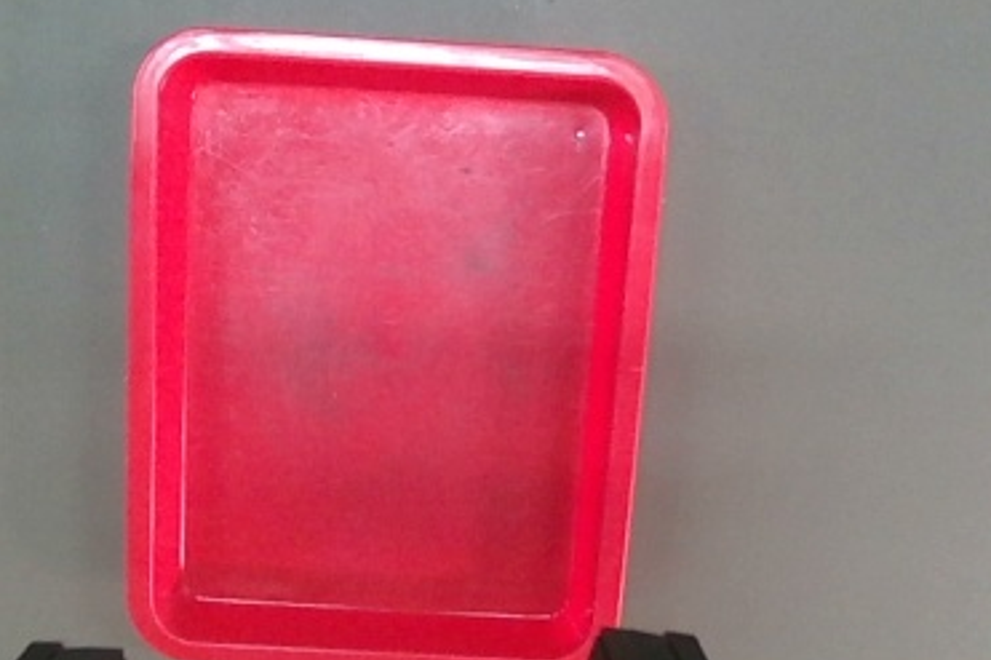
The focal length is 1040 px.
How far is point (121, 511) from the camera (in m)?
0.574
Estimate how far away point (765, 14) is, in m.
0.531
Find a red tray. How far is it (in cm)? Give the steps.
Pixel: (396, 239)
Edge pixels: (132, 342), (641, 369)
Apparent size = sqrt((641 - 132)**2 + (369 - 342)**2) = 510 px
Actual size ~ 26.3 cm
Depth = focal length * actual size / apparent size = 1040 * 26.3 / 510 = 53.6 cm
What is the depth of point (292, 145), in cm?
54.1
